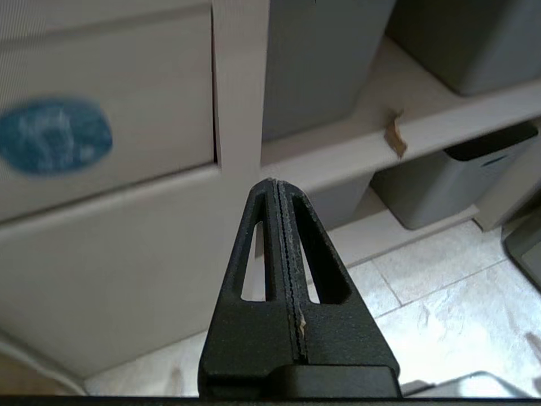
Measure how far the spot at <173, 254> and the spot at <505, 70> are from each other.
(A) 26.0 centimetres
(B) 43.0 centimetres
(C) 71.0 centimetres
(C) 71.0 centimetres
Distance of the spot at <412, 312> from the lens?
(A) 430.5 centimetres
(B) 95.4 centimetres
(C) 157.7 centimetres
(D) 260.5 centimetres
(B) 95.4 centimetres
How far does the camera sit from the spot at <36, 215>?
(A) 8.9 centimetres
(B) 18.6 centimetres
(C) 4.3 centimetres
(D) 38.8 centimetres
(D) 38.8 centimetres
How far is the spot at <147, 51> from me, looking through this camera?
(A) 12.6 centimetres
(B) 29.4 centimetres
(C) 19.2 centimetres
(B) 29.4 centimetres
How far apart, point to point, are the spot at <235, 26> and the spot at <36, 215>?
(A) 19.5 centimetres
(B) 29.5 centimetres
(B) 29.5 centimetres
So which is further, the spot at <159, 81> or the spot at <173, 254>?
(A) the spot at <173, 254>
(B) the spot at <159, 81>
(A) the spot at <173, 254>
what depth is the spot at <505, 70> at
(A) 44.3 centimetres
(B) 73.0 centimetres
(B) 73.0 centimetres
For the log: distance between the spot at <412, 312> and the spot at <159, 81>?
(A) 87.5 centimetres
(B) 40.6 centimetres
(A) 87.5 centimetres
